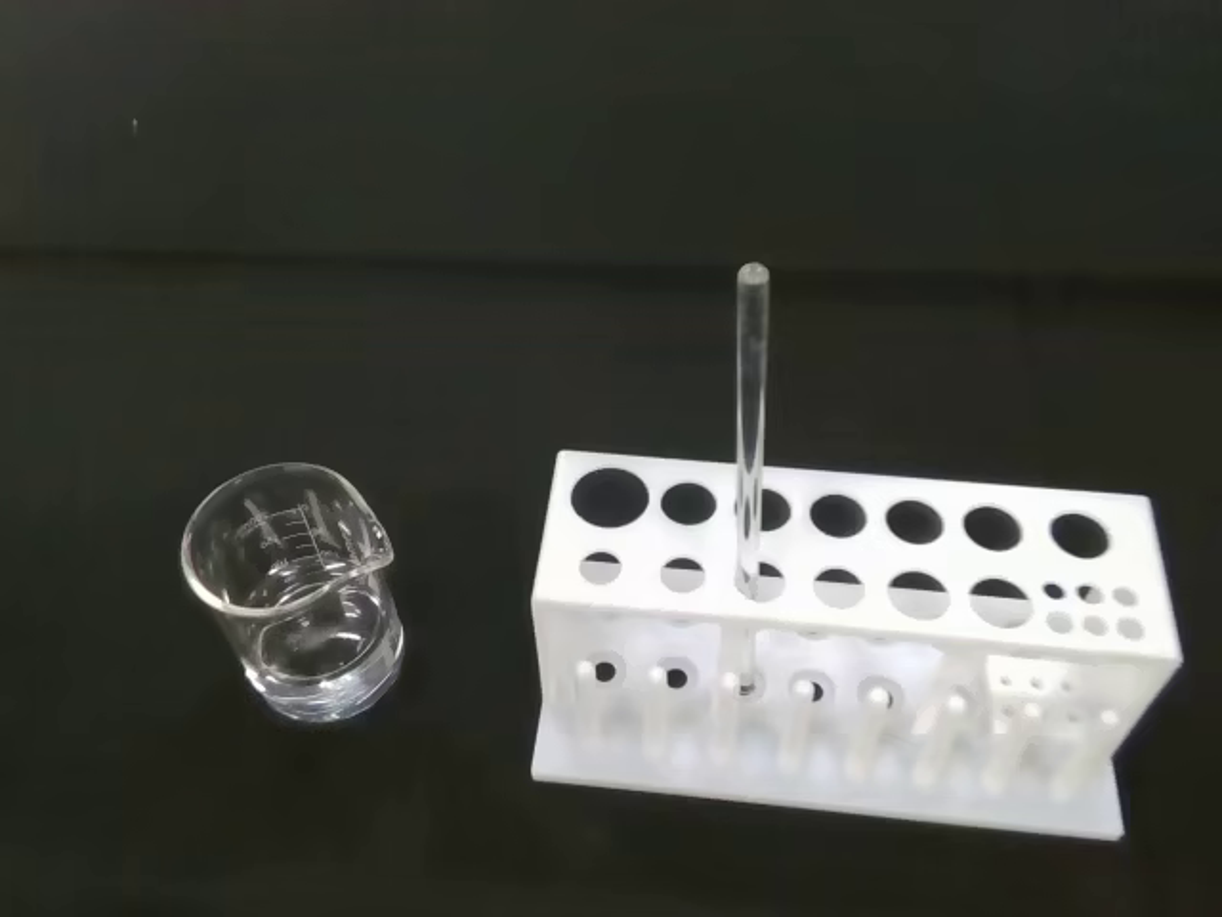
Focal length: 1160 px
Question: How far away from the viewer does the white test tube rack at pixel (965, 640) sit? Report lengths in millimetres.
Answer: 408mm

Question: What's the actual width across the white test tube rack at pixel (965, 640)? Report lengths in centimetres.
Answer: 13.1cm

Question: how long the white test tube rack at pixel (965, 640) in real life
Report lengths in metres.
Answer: 0.225m

